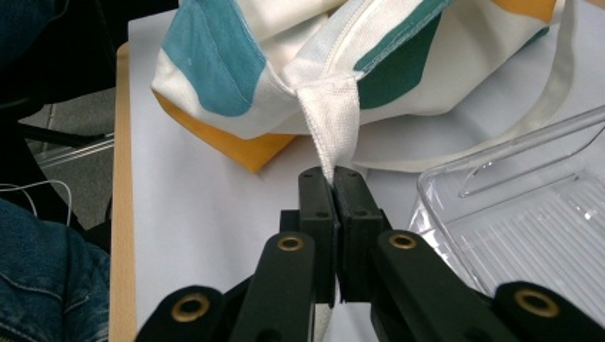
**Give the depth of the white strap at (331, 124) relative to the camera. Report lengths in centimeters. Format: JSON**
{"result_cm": 10.9}

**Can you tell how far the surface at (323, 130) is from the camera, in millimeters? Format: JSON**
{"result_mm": 107}

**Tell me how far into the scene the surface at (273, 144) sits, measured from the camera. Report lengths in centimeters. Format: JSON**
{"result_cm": 23.1}

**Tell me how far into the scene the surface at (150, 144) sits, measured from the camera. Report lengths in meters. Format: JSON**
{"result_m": 0.284}

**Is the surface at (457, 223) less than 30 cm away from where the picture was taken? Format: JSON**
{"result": true}

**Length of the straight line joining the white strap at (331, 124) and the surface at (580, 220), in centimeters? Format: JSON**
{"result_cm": 20.1}

